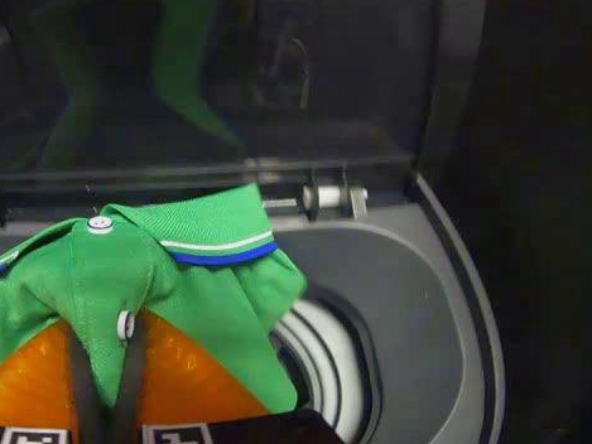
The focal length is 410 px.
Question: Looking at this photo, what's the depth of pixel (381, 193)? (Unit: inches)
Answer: 14.0 in

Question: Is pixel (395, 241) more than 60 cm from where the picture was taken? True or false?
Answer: false

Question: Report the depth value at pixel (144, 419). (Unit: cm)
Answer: 8.4 cm

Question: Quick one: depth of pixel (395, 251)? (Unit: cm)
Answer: 31.3 cm

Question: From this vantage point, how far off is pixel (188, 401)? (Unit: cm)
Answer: 9.5 cm

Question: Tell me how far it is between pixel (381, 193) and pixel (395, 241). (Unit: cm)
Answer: 6.2 cm

